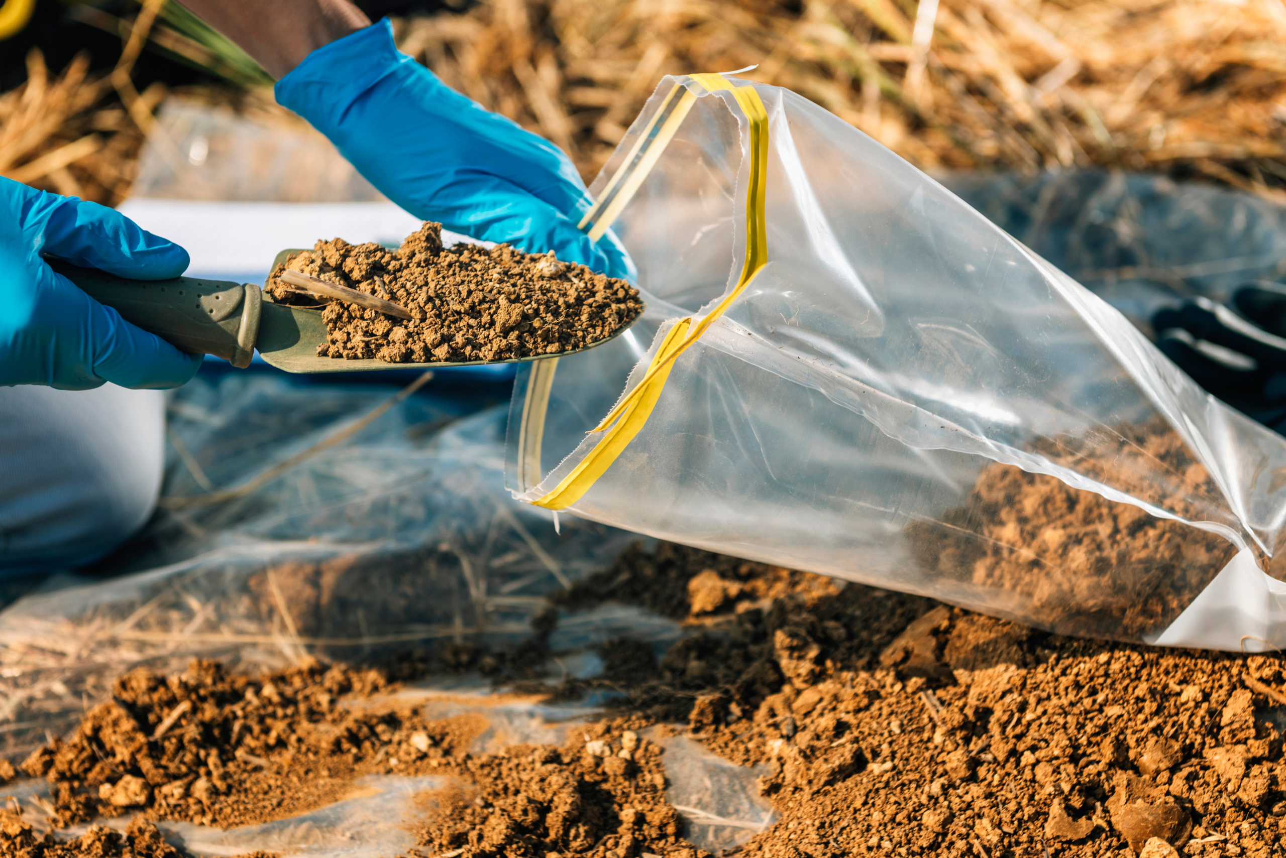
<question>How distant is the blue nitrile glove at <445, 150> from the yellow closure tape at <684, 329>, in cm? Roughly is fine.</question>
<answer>About 19 cm.</answer>
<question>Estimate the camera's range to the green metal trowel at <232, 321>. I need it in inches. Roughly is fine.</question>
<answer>About 17 in.</answer>
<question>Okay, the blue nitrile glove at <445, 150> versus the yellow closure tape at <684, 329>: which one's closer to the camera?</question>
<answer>The yellow closure tape.</answer>
